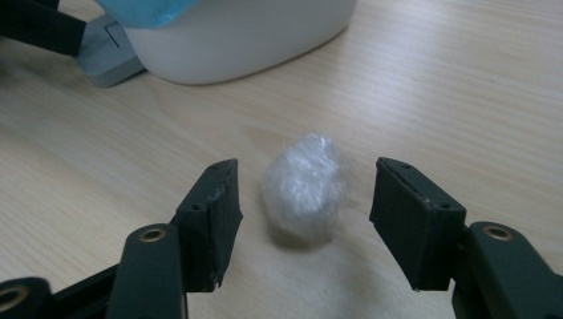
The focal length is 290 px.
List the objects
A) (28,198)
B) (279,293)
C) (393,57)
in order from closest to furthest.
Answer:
(279,293) < (28,198) < (393,57)

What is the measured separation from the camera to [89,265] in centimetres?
11.8

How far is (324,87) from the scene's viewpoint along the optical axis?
0.18 meters

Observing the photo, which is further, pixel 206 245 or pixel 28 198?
pixel 28 198

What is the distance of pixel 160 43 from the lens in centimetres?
16.0

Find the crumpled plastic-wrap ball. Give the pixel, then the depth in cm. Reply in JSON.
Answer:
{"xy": [304, 192], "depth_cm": 9.6}

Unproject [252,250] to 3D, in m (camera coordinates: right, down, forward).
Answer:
(-0.012, 0.039, 0.122)

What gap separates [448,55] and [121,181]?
0.744ft

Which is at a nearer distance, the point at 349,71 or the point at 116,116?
the point at 116,116

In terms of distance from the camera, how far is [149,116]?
0.17m

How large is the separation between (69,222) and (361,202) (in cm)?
13.3

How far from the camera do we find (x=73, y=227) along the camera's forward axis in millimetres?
127

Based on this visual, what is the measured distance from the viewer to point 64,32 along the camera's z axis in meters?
0.17

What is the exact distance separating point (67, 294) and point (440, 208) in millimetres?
81

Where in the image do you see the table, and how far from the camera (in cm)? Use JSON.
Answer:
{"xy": [464, 85], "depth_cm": 18.7}

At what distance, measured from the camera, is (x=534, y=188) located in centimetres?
14.1

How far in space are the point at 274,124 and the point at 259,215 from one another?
5.7 cm

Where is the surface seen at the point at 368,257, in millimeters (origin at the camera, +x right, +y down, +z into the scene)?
(37, 41, 120)

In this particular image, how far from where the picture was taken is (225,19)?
15.1cm
